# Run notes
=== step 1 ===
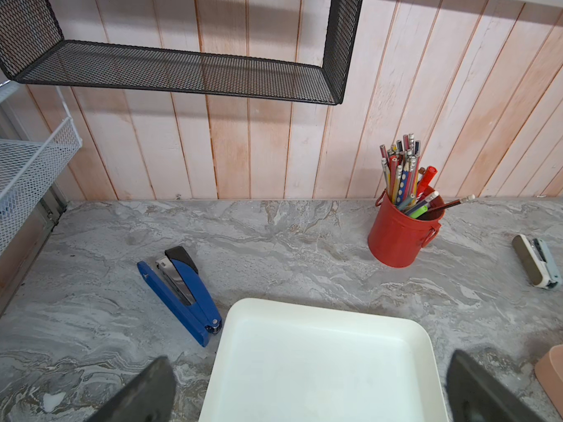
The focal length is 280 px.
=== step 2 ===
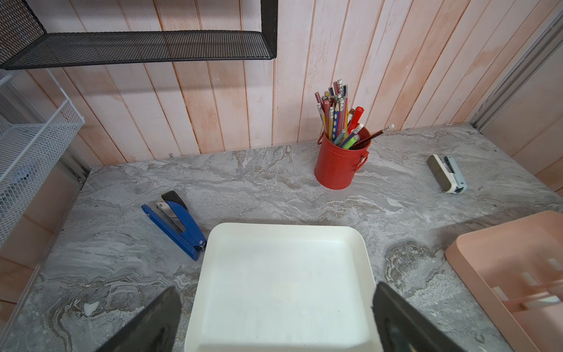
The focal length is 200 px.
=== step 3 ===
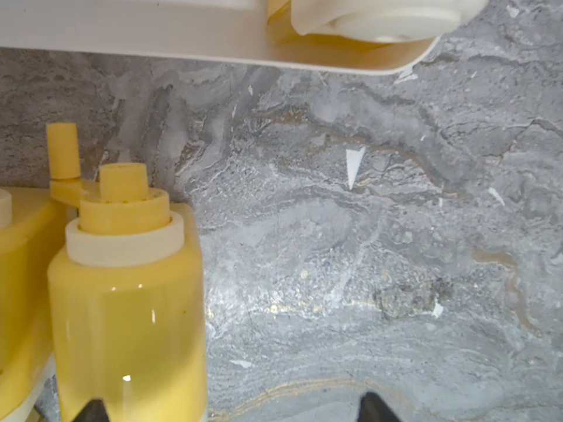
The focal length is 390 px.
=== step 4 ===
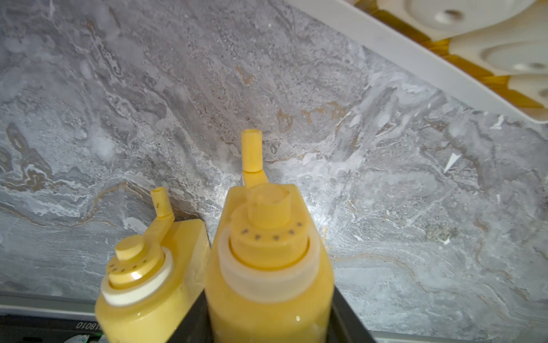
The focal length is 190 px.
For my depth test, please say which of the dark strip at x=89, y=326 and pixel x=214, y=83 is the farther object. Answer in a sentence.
For the dark strip at x=89, y=326 versus pixel x=214, y=83, the deeper object is the dark strip at x=89, y=326.
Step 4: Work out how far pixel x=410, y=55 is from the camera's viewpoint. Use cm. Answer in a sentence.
Measured from the camera, pixel x=410, y=55 is 11.9 cm away.
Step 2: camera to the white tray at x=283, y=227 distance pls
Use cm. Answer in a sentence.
Looking through the camera, the white tray at x=283, y=227 is about 35.8 cm away.
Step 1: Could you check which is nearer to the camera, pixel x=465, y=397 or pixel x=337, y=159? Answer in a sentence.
Looking at pixel x=465, y=397 and pixel x=337, y=159, what sits nearer the lens is pixel x=465, y=397.
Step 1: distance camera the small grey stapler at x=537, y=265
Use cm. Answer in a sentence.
The distance between the lens and the small grey stapler at x=537, y=265 is 44.4 cm.
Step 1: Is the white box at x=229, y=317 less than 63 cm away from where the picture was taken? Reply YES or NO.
YES.
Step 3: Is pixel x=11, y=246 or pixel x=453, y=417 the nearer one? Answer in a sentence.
The nearer to the camera, of pixel x=11, y=246 and pixel x=453, y=417, is pixel x=11, y=246.
